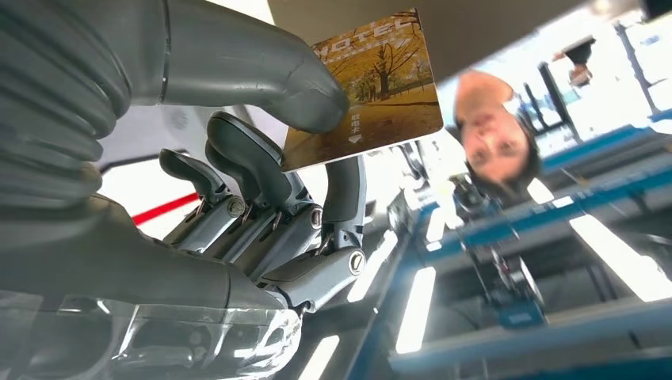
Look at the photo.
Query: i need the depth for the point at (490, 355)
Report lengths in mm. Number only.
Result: 2286
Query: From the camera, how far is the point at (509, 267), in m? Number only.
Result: 2.172
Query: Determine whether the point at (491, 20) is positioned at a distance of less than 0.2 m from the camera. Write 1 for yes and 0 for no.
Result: 0
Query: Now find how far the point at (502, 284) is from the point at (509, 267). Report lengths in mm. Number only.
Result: 140
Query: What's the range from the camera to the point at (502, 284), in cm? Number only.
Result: 222.9
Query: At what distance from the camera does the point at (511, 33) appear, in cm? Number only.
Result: 29.9
